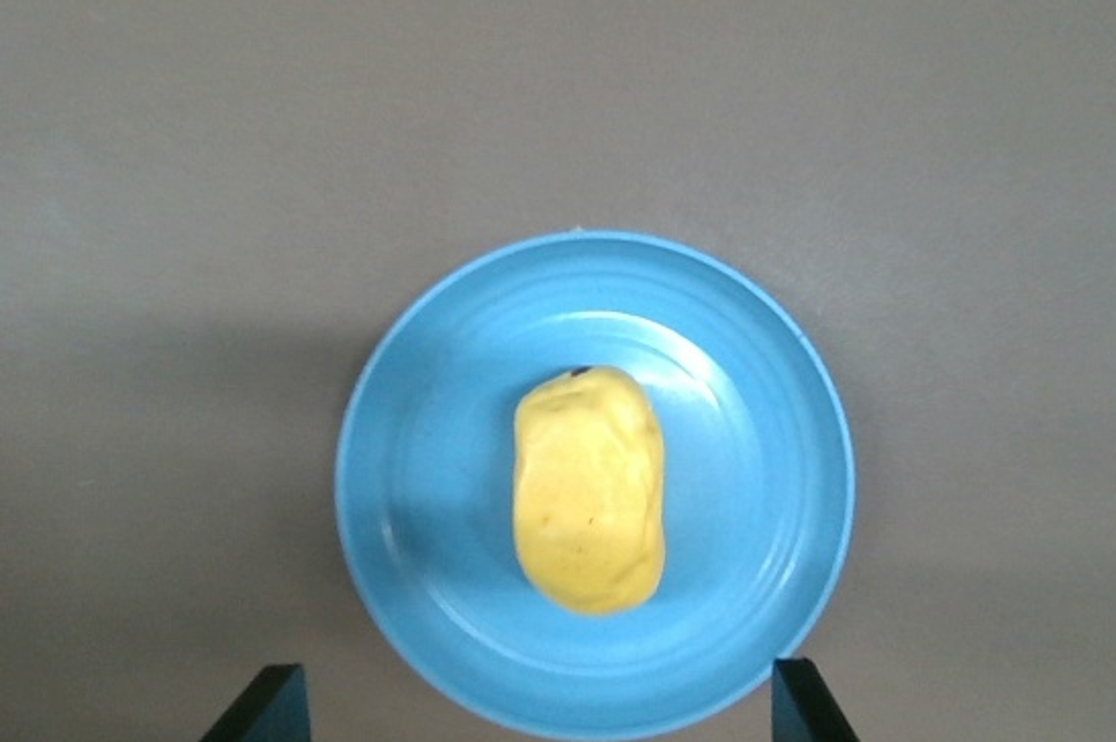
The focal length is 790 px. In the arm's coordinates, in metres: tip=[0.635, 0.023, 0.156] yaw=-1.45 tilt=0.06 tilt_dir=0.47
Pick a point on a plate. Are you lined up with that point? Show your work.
Plate: pixel (731, 372)
Spot straight below the gripper: (564, 542)
Gap right in the picture: about 0.065 m
Gap up in the picture: about 0.057 m
Picture right, in the arm's axes = (cos(yaw), sin(yaw)) = (cos(-1.45), sin(-1.45)) = (0.121, -0.993)
Picture up, in the arm's axes = (-sin(yaw), cos(yaw)) = (0.993, 0.121)
Move = gap right * picture right + gap up * picture up = 0.065 * (0.121, -0.993) + 0.057 * (0.993, 0.121) = (0.064, -0.058) m
Target = tip + move = (0.635, 0.023) + (0.064, -0.058) = (0.699, -0.035) m
Length of the move = sqrt(0.064^2 + (-0.058)^2) = 0.086 m
Lined up (within 0.02 m)? 0.086 >= 0.02, so no
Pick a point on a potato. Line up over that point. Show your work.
Potato: pixel (590, 443)
Spot straight below the gripper: (564, 542)
Gap right in the picture: about 0.009 m
Gap up in the picture: about 0.035 m
Picture right, in the arm's axes = (cos(yaw), sin(yaw)) = (cos(-1.45), sin(-1.45)) = (0.121, -0.993)
Picture up, in the arm's axes = (-sin(yaw), cos(yaw)) = (0.993, 0.121)
Move = gap right * picture right + gap up * picture up = 0.009 * (0.121, -0.993) + 0.035 * (0.993, 0.121) = (0.036, -0.005) m
Target = tip + move = (0.635, 0.023) + (0.036, -0.005) = (0.671, 0.018) m
Length of the move = sqrt(0.036^2 + (-0.005)^2) = 0.036 m
Lined up to begin with (within 0.02 m)? 0.036 >= 0.02, so no
